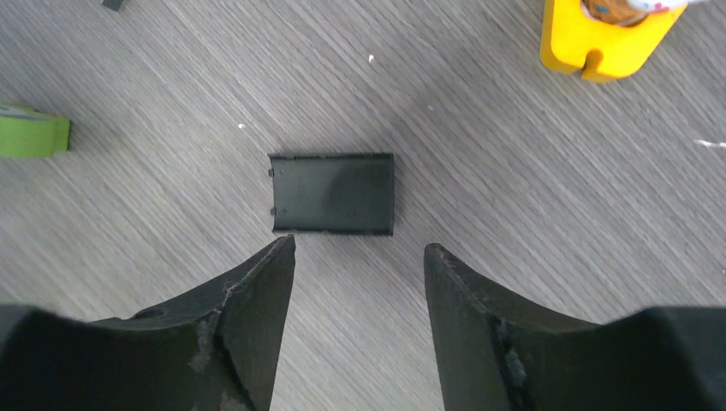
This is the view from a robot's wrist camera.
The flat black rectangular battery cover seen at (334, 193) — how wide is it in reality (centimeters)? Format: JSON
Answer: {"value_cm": 3.8}
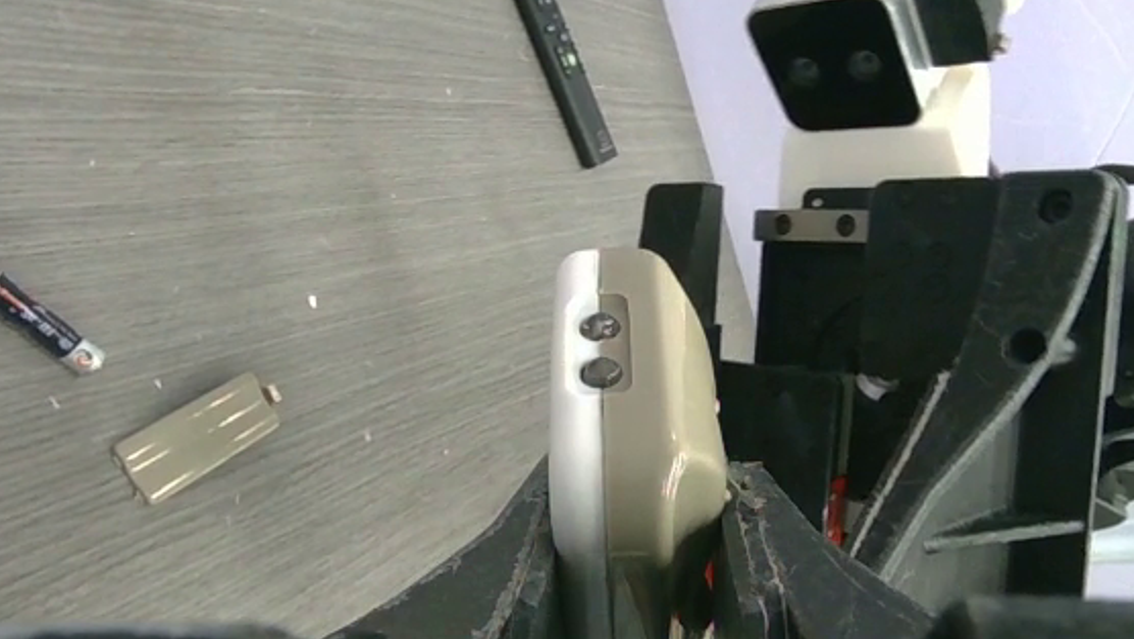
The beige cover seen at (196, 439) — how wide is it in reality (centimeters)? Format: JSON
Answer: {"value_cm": 2.5}
